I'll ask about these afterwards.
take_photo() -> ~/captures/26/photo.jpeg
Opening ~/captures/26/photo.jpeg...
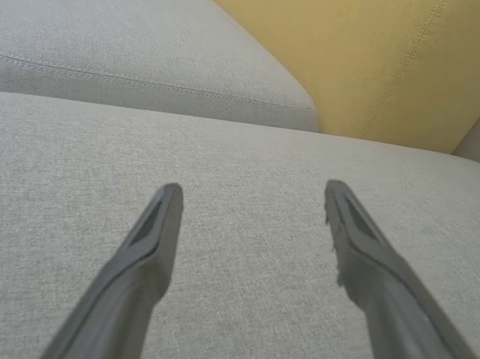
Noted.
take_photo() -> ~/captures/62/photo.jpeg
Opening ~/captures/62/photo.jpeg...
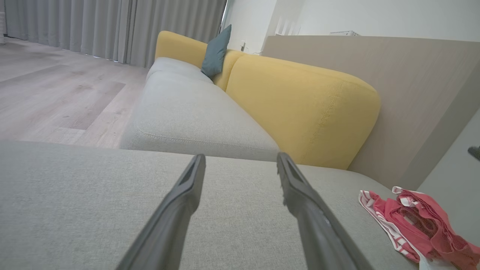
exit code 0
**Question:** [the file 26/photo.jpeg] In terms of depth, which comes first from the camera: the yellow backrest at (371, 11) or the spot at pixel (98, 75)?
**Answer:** the spot at pixel (98, 75)

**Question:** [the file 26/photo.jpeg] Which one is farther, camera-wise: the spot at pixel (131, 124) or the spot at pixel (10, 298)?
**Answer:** the spot at pixel (131, 124)

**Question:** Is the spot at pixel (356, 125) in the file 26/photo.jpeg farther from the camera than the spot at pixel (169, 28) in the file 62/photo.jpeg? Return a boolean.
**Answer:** false

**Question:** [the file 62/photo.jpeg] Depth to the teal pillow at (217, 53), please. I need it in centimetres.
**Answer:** roughly 172.4 cm

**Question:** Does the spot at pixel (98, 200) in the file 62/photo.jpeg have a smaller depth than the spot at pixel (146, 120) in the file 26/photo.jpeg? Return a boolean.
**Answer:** true

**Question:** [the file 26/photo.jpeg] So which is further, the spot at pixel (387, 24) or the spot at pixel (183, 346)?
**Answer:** the spot at pixel (387, 24)

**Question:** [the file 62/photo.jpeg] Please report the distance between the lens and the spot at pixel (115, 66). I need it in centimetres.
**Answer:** roughly 269.2 cm

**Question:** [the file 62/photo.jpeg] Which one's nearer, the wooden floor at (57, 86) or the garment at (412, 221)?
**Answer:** the garment

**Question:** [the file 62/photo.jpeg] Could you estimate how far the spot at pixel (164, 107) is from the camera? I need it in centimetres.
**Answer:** roughly 66.8 cm

